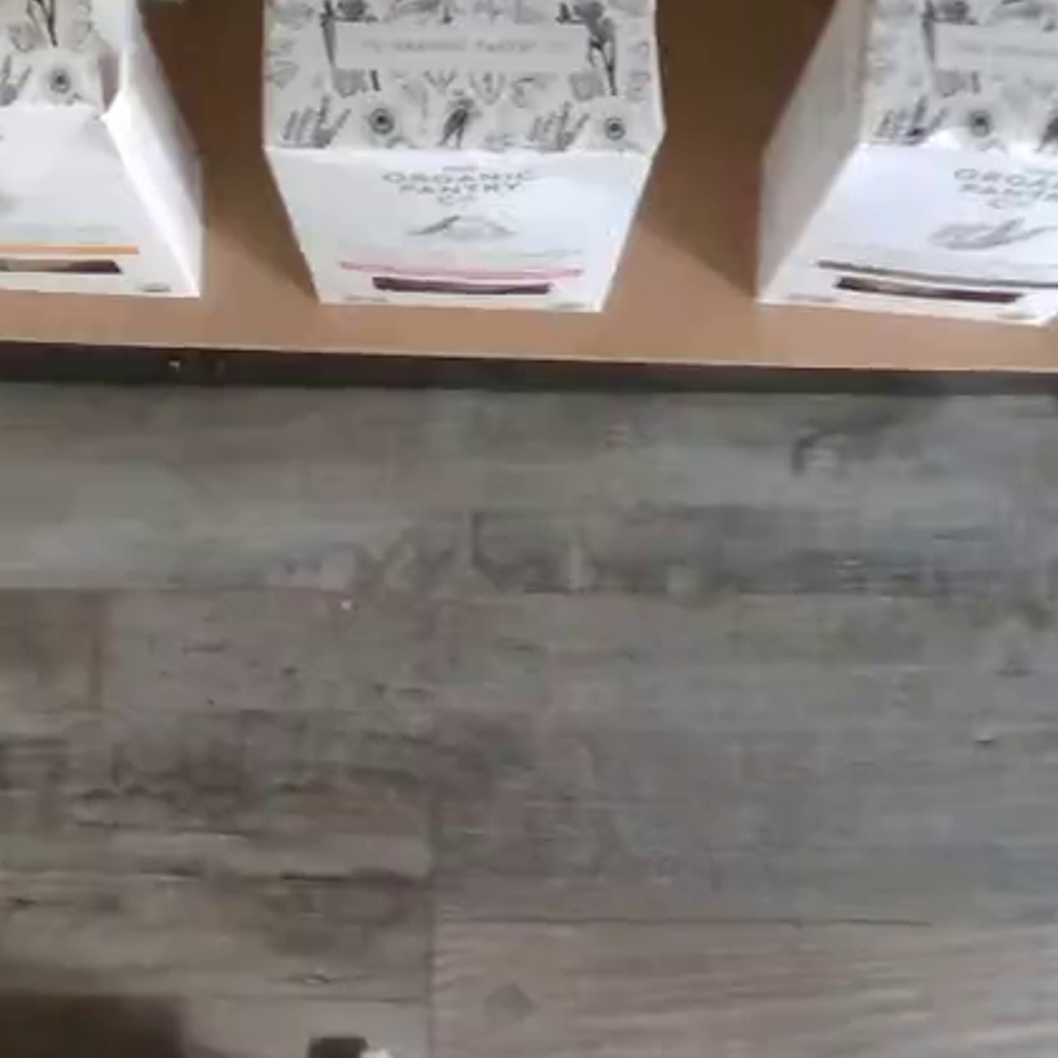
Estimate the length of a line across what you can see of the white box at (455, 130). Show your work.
True size ≈ 12.0 cm
Edge pixels: (265, 125), (660, 137)
Size in the image = √((660 − 265)² + (137 − 125)²) = 395 px
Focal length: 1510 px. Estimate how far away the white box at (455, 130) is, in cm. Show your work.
Distance = focal length × true size ÷ size in the image = 1510 × 12.0 ÷ 395 = 45.9 cm
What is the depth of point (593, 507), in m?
0.70
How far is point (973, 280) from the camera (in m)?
0.58
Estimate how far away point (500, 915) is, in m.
0.66
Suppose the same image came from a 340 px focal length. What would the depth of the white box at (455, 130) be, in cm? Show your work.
Distance = focal length × true size ÷ size in the image = 340 × 12.0 ÷ 395 = 10.3 cm
